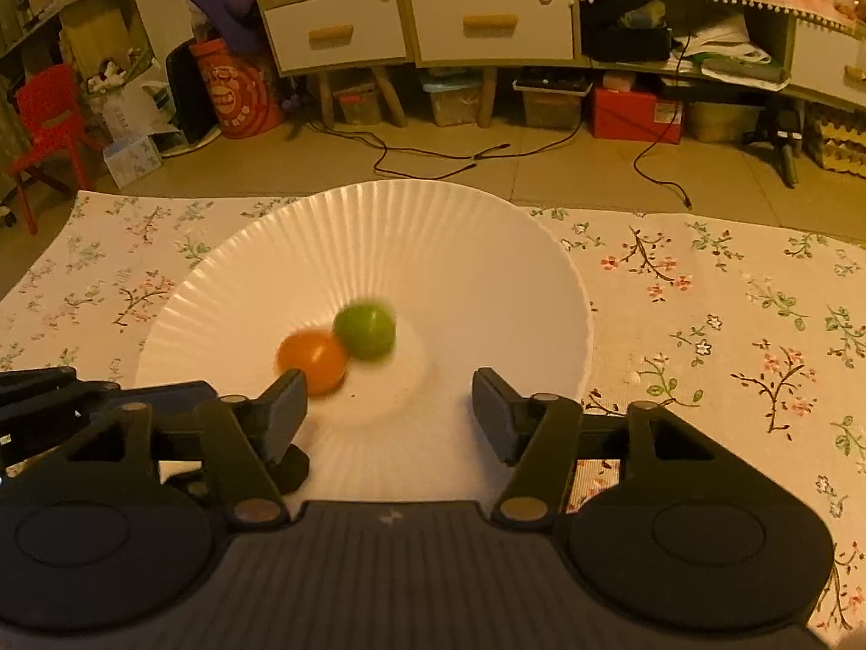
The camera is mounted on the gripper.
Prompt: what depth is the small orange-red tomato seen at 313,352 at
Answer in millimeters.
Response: The camera is 199 millimeters from the small orange-red tomato seen at 313,352.

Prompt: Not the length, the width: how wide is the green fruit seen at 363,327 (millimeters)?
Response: I'd say 27 millimeters.

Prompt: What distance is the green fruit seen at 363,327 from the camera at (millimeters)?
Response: I'd say 207 millimeters.

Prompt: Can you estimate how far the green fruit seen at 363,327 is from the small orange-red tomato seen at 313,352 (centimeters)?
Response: Estimated: 2.6 centimeters.

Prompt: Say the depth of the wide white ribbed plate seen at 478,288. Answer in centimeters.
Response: I'd estimate 21.8 centimeters.

